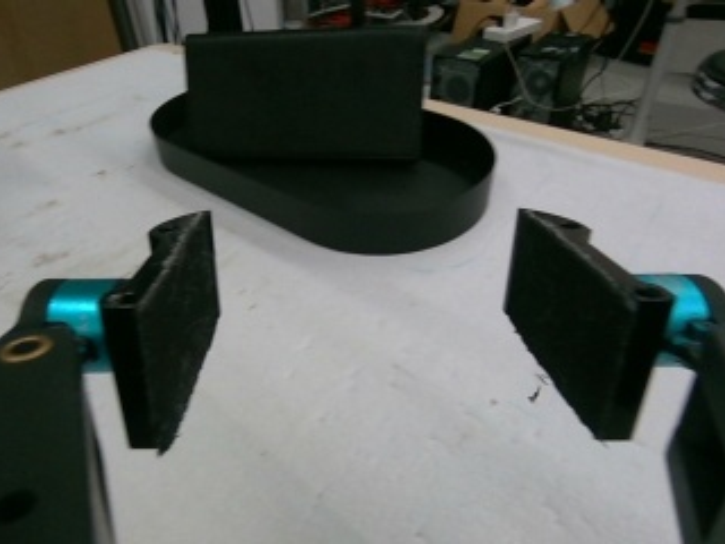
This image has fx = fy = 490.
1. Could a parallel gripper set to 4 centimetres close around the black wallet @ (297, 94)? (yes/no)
No.
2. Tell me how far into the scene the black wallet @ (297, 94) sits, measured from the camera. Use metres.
0.369 metres.
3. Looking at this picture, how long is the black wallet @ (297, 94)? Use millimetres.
179 millimetres.
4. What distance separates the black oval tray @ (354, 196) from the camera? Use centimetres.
34.7 centimetres.
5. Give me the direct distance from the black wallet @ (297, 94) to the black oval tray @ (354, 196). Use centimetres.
9.3 centimetres.
